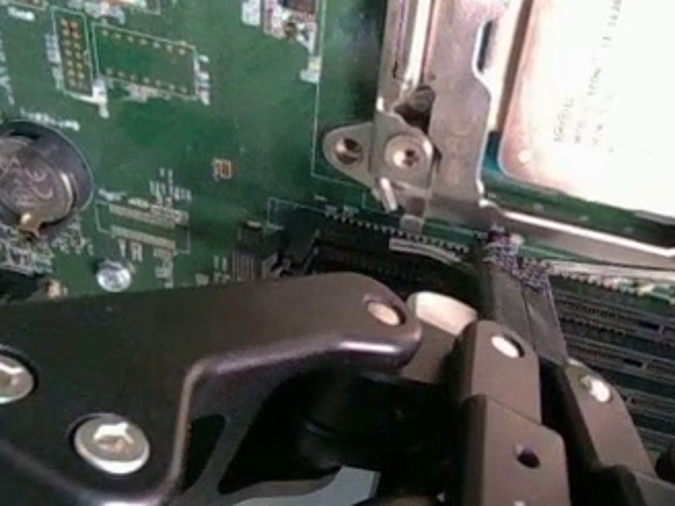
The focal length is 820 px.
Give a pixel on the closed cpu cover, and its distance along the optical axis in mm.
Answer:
(439, 77), 137 mm

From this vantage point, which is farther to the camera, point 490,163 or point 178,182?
point 178,182

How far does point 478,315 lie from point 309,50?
5.6 cm

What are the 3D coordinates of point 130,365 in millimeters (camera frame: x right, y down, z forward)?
(-21, 11, 84)

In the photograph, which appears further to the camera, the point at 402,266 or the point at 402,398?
the point at 402,266

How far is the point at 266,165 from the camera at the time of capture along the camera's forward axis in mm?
166

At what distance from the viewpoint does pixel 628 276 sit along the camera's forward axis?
15.4 centimetres

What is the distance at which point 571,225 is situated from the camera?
14.7cm

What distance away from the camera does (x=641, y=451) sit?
0.110 metres

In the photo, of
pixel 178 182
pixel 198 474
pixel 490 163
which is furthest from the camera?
pixel 178 182

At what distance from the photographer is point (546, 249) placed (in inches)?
6.13

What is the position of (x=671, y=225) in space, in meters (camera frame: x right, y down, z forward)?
(0.060, -0.005, 0.141)

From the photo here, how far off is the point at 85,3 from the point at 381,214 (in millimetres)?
66

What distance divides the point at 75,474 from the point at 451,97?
0.301ft

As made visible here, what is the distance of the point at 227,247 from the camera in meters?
0.181

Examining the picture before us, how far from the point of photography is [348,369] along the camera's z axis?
4.13 inches

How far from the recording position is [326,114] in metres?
0.155

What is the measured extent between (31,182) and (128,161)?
0.069 ft
